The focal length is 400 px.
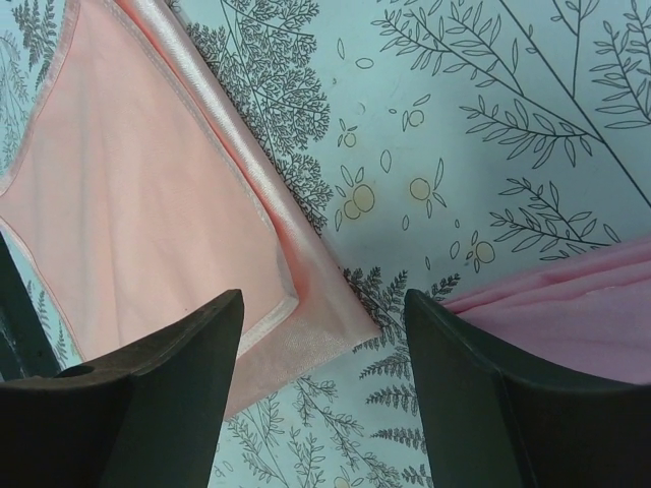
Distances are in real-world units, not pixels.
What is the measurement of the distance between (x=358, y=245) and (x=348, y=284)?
1.9 cm

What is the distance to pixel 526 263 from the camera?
14.1 cm

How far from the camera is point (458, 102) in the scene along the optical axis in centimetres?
14.1

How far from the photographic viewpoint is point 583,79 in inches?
4.80

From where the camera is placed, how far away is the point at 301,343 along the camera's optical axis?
198 mm

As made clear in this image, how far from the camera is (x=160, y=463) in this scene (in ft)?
0.262

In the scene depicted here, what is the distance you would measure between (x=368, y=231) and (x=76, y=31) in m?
0.217

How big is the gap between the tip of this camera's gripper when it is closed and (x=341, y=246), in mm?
35

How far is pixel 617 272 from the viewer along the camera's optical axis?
0.399 feet

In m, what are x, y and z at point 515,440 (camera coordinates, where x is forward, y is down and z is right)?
(0.065, 0.031, 0.031)

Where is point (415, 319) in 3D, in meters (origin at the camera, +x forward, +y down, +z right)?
(0.135, 0.024, 0.030)

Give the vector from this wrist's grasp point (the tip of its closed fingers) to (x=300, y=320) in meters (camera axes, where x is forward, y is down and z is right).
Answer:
(0.046, 0.016, -0.011)

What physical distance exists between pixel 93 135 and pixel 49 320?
17.9cm

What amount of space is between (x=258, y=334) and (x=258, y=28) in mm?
146

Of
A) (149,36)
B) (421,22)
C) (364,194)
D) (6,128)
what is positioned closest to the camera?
(421,22)

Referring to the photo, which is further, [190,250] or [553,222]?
[190,250]

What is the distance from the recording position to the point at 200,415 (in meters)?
0.104

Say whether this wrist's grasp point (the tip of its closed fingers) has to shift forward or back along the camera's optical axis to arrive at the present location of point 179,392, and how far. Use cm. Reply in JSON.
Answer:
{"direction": "back", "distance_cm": 6.0}

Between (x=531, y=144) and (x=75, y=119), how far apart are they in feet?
0.863

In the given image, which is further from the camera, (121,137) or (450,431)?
(121,137)

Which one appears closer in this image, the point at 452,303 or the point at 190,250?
the point at 452,303

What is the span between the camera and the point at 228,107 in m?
0.191

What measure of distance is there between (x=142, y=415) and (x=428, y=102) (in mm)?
133

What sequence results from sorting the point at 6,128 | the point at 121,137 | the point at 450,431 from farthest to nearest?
the point at 6,128 > the point at 121,137 > the point at 450,431

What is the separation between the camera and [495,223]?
0.470ft

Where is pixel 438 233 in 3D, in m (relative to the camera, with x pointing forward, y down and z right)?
(0.154, -0.006, 0.044)

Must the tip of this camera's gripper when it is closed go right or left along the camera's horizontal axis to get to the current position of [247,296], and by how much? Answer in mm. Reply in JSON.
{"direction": "left", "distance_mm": 39}
